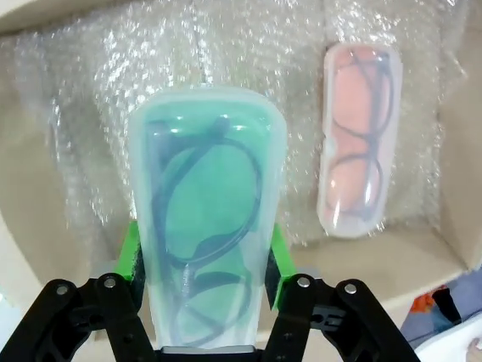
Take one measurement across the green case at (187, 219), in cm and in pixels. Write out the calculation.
Actual size: about 5.8 cm
Endpoints: (137, 221), (275, 216)
Size in pixels = sqrt((275 - 137)^2 + (221 - 216)^2) = 138 px
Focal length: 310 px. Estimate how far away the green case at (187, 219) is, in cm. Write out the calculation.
Depth = focal length * actual size / size in pixels = 310 * 5.8 / 138 = 13.0 cm
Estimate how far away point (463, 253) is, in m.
0.211
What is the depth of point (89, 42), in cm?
20.7
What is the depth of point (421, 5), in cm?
19.0
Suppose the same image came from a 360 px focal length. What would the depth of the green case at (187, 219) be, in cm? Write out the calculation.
Depth = focal length * actual size / size in pixels = 360 * 5.8 / 138 = 15.1 cm
